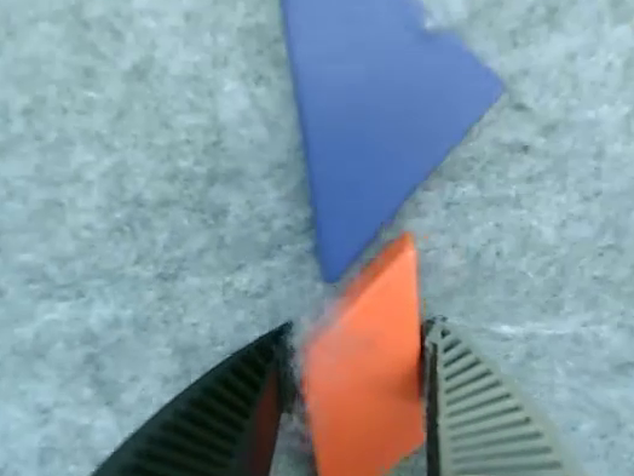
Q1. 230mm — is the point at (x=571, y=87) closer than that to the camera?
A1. Yes

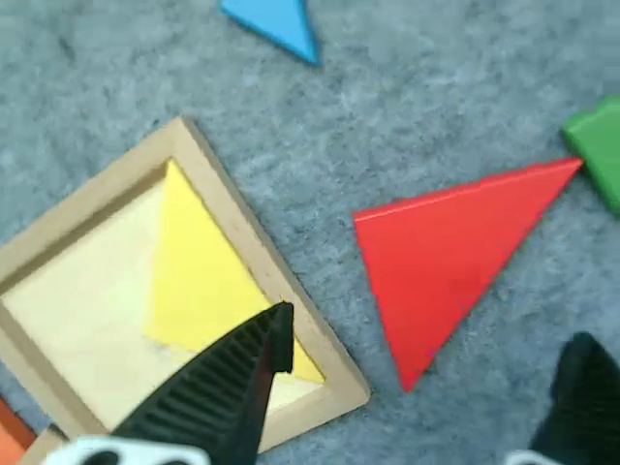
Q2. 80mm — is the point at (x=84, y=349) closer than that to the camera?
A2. No

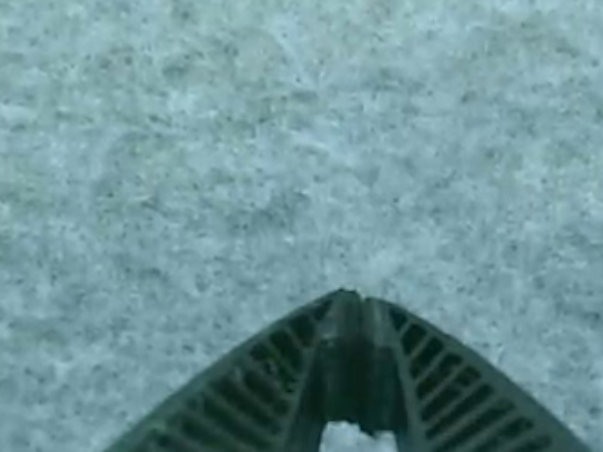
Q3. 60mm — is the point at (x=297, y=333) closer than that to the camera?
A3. No

